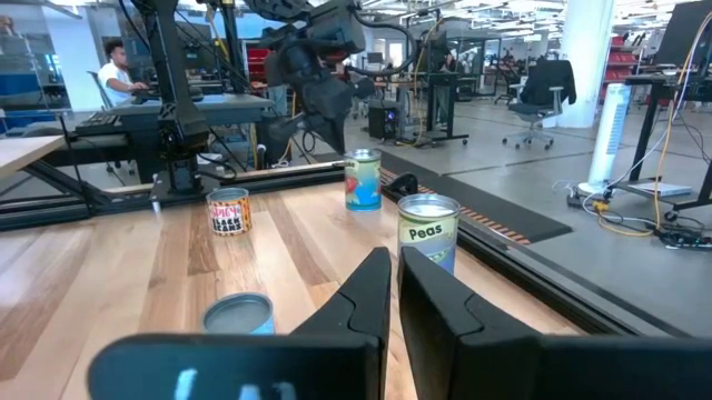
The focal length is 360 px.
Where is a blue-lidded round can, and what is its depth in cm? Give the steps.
Pixel: (238, 316)
Edge pixels: (205, 313), (272, 313)
Apparent span = 272 - 205 = 67 px
Real span ~ 6.5 cm
Depth = focal length * real span / apparent span = 360 * 6.5 / 67 = 34.9 cm
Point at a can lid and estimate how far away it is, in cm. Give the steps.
Pixel: (431, 206)
Edge pixels: (398, 206), (458, 206)
Apparent span = 458 - 398 = 60 px
Real span ~ 6.6 cm
Depth = focal length * real span / apparent span = 360 * 6.6 / 60 = 39.6 cm
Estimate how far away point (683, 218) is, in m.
2.44
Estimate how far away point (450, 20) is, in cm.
458.7
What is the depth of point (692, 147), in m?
3.94
